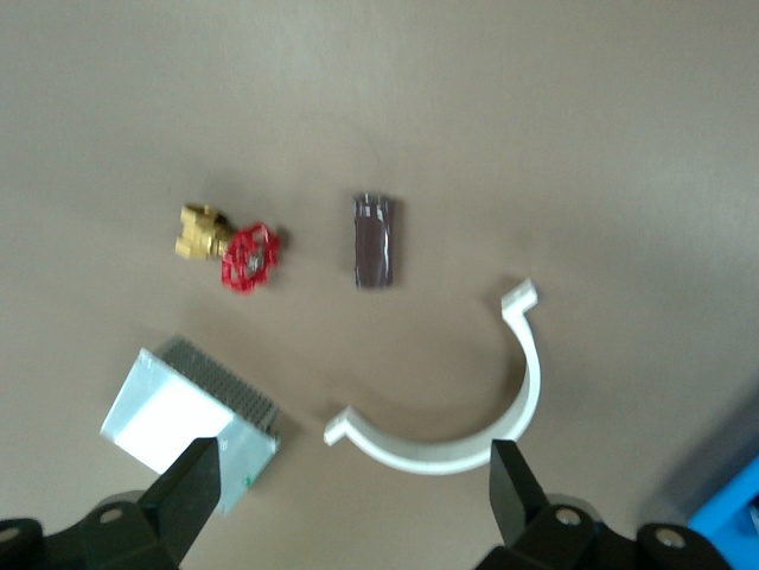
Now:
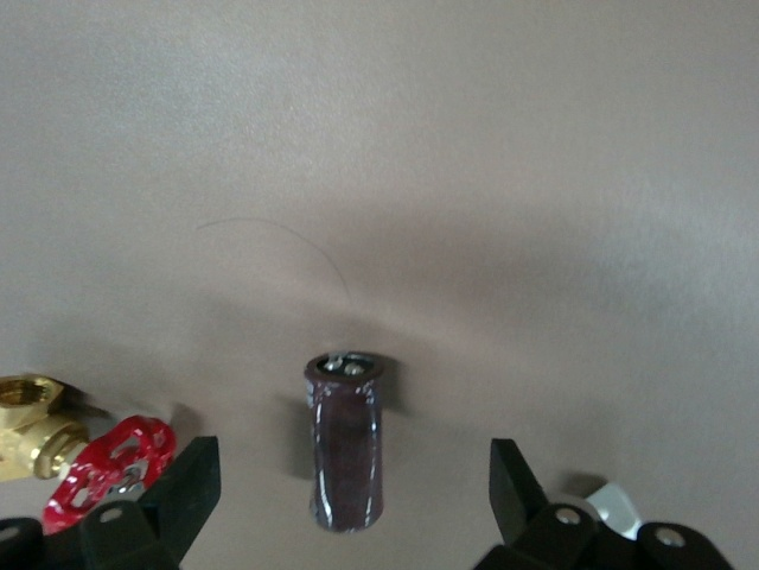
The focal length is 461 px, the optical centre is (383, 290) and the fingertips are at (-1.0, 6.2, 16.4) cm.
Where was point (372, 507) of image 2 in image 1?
[386, 277]
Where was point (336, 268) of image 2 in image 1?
[373, 147]
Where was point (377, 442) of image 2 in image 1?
[389, 242]
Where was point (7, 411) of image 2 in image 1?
[196, 216]
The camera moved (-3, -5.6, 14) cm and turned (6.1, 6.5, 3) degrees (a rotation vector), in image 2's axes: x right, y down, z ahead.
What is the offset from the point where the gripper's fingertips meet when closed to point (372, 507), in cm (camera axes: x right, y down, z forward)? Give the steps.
Match in image 1: (386, 277)
Lens distortion: small
With the camera's turn undone = (386, 277) rotated by (-6.1, -6.5, -3) degrees = (334, 327)
Shift in y = 327 - 507 = -180 px
Pixels from centre = 327 - 290 = 37 px
Depth = (focal length · move down - pixels from centre · move ahead) / shift = (461 · (-5.6) - 37 · 14) / (-180) = (-2581.6 - 518) / (-180) = -3099.6 / (-180) = 17.2 cm
Right of the camera = (x - centre x) · depth / focal length = (372 - 383) · 17.2 / 461 = -0.4 cm
Down from the camera = (y - centre y) · depth / focal length = (507 - 290) · 17.2 / 461 = 8.1 cm
From the fingertips = (right, down, depth) - fingertips = (-0.4, 8.1, 17.2) - (-1.0, 6.2, 16.4) = (0.6, 1.9, 0.8) cm
Between the fingers? no
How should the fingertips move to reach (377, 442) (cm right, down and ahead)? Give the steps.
Match in image 1: (389, 242)
Lens distortion: small
With the camera's turn undone = (389, 242) rotated by (-6.1, -6.5, -3) degrees = (335, 292)
Shift in y = 292 - 442 = -150 px
Pixels from centre = 292 - 290 = 2 px
Depth = (focal length · move down - pixels from centre · move ahead) / shift = (461 · (-5.6) - 2 · 14) / (-150) = (-2581.6 - 28) / (-150) = -2609.6 / (-150) = 17.4 cm
Right of the camera = (x - centre x) · depth / focal length = (377 - 383) · 17.4 / 461 = -0.2 cm
Down from the camera = (y - centre y) · depth / focal length = (442 - 290) · 17.4 / 461 = 5.7 cm
From the fingertips = (right, down, depth) - fingertips = (-0.2, 5.7, 17.4) - (-1.0, 6.2, 16.4) = (0.8, -0.5, 1.0) cm
Between the fingers? maybe
